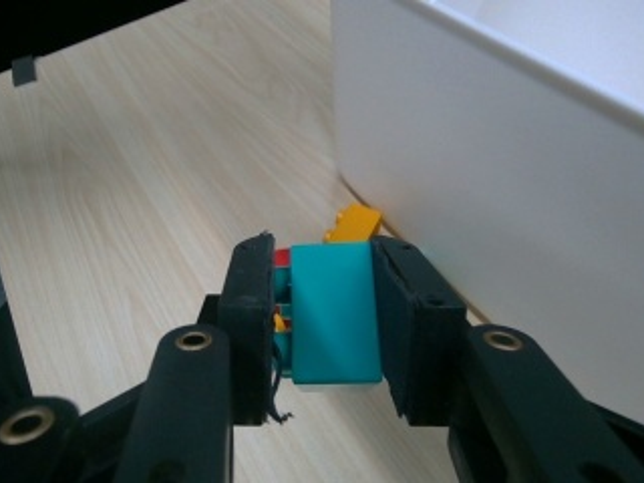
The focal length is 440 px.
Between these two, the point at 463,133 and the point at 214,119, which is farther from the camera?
the point at 214,119

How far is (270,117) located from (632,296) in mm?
267

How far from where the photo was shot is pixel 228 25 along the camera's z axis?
0.43 metres

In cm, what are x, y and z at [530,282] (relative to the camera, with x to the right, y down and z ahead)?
(8.6, 1.7, 18.9)

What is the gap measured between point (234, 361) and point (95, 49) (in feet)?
1.48

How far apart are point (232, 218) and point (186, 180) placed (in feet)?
0.17

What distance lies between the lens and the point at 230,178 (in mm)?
309

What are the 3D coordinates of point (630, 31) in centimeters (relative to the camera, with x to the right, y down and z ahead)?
(17.9, -12.3, 27.1)

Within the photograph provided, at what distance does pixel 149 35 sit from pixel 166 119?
0.14 m

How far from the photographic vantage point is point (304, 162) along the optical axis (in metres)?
0.32

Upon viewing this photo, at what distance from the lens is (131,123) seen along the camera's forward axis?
346 mm

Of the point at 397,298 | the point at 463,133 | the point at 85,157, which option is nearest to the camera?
the point at 397,298

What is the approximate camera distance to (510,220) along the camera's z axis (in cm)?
17.7

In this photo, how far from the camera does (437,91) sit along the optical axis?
16.9 centimetres

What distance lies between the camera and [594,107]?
0.404ft

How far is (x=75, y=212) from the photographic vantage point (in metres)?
0.29

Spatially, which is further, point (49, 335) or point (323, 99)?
point (323, 99)
